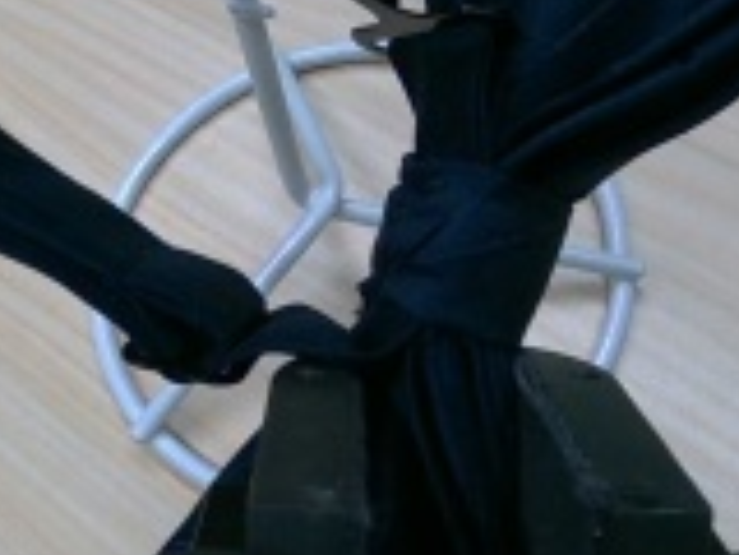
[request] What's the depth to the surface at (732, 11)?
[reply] about 9.2 cm
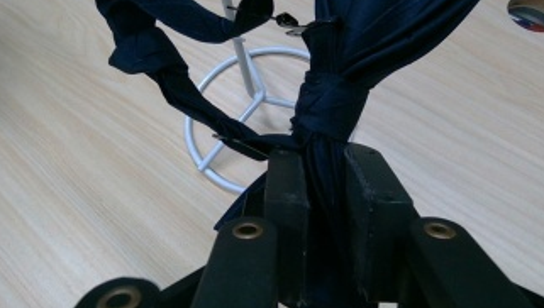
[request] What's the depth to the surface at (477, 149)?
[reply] about 26.8 cm
